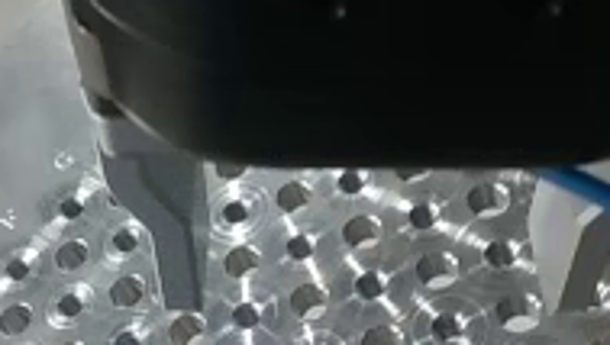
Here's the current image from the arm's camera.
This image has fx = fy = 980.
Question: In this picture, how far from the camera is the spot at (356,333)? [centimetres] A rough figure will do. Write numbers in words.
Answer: Twenty centimetres

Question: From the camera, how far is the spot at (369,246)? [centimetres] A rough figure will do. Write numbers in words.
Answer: Twenty-two centimetres

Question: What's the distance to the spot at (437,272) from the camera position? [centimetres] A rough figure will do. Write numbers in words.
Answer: Twenty-one centimetres

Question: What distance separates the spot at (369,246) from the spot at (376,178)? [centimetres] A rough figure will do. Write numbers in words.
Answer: Two centimetres

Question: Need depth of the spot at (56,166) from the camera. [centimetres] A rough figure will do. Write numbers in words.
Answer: Twenty-five centimetres

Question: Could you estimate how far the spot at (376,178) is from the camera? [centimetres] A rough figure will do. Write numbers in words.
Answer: Twenty-three centimetres

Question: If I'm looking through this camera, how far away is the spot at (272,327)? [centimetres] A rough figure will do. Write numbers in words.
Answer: Twenty-one centimetres

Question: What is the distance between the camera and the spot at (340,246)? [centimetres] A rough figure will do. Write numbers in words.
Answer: Twenty-two centimetres

